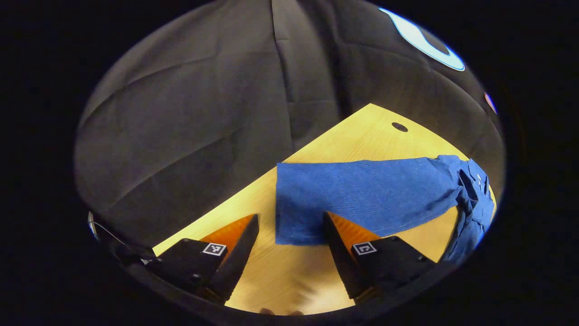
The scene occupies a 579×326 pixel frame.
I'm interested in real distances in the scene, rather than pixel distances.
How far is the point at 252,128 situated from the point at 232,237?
45.8 centimetres

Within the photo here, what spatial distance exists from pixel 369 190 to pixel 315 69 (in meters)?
0.502

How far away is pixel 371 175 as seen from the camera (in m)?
0.203

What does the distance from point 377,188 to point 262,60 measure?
1.701 ft

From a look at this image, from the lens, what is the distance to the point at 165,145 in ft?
1.045

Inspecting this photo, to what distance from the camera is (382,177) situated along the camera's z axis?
0.200 meters

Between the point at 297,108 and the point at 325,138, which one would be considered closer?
the point at 325,138

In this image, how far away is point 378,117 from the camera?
1.205 feet

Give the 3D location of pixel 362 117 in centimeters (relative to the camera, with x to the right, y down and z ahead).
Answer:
(22.1, -16.7, 36.8)

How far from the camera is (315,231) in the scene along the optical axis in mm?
146

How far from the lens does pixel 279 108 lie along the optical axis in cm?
49.8

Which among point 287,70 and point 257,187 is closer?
point 257,187

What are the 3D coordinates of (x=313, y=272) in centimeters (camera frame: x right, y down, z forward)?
(2.6, 12.4, 10.9)

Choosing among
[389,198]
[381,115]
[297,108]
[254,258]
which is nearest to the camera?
[254,258]

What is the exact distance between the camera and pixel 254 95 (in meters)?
0.427

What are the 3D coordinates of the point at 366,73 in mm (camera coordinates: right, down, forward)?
(267, -365, 341)

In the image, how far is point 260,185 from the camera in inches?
7.90

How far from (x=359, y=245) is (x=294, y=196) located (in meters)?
0.117

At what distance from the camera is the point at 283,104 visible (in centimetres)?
49.3

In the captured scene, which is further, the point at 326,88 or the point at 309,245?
the point at 326,88

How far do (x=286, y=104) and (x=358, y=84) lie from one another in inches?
11.33

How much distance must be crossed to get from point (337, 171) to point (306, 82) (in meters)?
0.433

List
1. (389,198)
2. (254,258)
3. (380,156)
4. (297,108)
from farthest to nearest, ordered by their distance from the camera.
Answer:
(297,108), (380,156), (389,198), (254,258)
